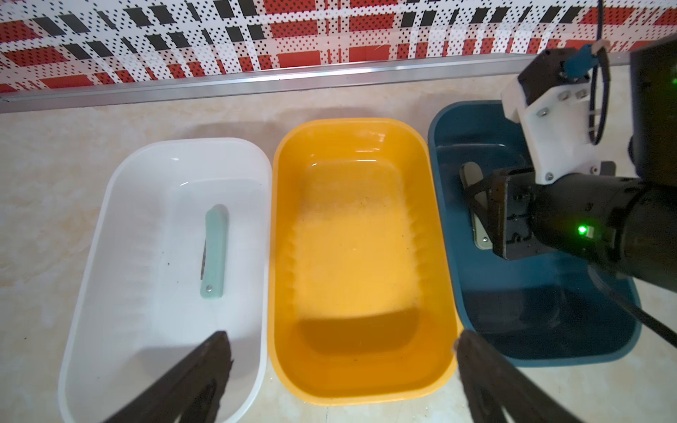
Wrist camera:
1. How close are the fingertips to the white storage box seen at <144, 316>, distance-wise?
10.4 in
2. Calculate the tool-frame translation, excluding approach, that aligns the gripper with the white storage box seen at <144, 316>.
left by 8.1 in and down by 4.7 in
